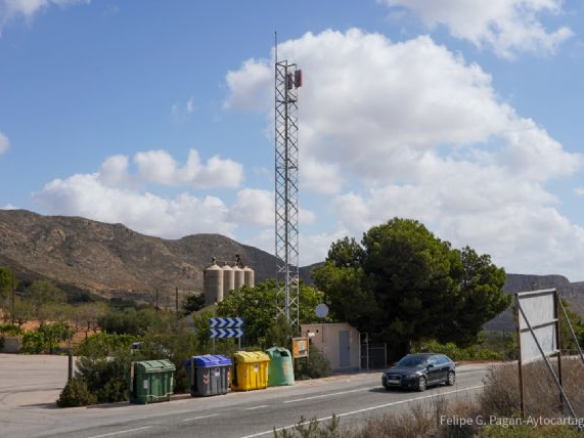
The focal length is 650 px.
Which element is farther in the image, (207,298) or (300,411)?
(207,298)

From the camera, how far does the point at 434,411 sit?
11997 millimetres

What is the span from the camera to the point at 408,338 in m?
36.7

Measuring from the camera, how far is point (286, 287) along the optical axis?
103ft

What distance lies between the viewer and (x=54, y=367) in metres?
41.0

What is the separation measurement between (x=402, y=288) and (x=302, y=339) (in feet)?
31.7

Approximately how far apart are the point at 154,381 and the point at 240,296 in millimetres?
19496

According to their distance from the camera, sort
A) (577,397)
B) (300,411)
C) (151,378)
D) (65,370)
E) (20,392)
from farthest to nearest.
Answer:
(65,370), (20,392), (151,378), (300,411), (577,397)

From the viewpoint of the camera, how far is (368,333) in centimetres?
3659

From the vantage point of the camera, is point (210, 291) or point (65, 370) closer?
point (65, 370)

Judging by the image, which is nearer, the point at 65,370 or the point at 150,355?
the point at 150,355

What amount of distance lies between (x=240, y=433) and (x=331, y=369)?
1842 cm

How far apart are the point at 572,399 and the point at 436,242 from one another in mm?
26869

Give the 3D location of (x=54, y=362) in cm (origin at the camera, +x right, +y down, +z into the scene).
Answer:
(-1677, 1016, 4573)

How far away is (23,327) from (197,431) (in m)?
62.7

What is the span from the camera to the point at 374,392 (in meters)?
22.1

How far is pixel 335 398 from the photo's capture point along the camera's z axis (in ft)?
67.6

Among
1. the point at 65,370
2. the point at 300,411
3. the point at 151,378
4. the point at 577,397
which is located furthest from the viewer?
the point at 65,370

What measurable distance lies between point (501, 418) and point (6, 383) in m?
25.9

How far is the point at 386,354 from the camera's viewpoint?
36.8m

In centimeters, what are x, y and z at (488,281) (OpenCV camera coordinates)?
(1177, 377, 3874)

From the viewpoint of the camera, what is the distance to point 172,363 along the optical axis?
22.1 meters

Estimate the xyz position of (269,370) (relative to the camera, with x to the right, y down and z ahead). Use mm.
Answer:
(-898, 6073, 25844)
